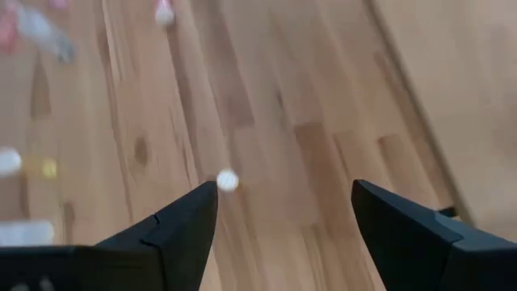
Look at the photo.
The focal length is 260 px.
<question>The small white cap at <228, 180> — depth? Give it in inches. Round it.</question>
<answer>13 inches.</answer>
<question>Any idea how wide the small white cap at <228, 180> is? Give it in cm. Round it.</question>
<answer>3 centimeters.</answer>
